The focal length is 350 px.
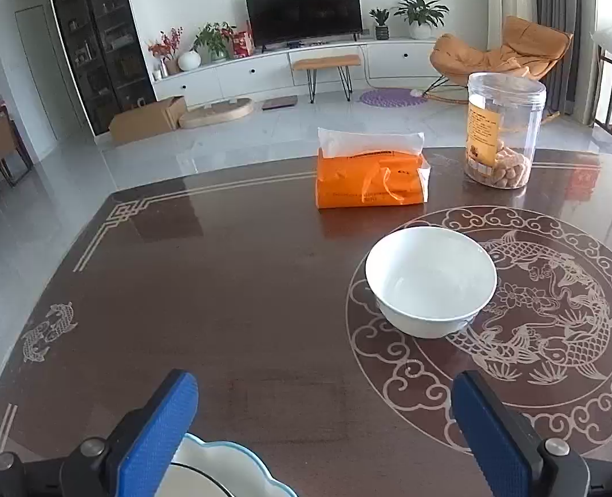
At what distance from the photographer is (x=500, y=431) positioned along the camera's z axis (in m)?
0.07

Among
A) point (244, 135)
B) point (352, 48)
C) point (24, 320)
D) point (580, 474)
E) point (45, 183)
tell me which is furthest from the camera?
point (45, 183)

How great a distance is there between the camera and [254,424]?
0.847 ft

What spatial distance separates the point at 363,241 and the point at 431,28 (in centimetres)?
267.0

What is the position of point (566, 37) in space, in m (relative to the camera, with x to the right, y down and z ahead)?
(1.498, -1.305, 1.371)

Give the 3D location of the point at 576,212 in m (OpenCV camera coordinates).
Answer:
(0.386, -0.062, 0.397)

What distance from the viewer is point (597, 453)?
17.2 cm

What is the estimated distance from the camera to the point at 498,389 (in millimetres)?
242

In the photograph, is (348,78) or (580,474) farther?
(348,78)

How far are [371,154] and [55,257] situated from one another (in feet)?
6.15

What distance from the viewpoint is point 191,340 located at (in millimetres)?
334

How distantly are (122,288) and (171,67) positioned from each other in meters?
2.86

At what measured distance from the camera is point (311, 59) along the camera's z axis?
240.4 cm

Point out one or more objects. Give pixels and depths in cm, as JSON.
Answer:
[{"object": "table", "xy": [232, 286], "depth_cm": 38.5}, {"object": "orange tissue pack", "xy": [369, 182], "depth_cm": 44.0}]

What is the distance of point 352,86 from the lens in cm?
255.2

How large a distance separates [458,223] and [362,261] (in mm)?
140

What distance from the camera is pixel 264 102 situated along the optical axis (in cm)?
261.8

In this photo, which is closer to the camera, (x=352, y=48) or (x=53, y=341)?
(x=53, y=341)
